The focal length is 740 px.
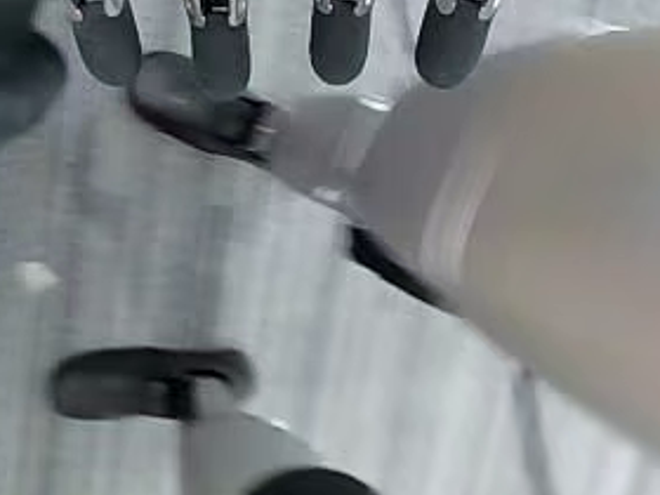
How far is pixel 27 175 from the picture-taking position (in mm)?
565

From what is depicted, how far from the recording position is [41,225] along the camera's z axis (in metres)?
0.579

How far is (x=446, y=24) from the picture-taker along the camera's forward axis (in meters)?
0.175

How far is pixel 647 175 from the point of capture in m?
0.204

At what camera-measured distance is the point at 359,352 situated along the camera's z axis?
74.3cm

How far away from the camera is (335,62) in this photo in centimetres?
19.7

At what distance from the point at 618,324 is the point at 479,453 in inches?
26.61

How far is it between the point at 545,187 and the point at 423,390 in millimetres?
590

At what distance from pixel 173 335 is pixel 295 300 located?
121 millimetres

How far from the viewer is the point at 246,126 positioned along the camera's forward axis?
612 millimetres

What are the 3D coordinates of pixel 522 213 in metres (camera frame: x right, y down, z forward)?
(0.054, -0.010, 0.223)

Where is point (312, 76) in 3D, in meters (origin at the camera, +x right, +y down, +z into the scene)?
(-0.016, -0.150, 0.651)

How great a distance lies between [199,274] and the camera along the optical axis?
651mm

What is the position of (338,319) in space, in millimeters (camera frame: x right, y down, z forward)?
(7, 70, 723)

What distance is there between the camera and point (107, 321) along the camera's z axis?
62.4cm

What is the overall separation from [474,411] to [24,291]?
0.489 m

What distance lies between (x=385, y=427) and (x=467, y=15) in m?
0.655
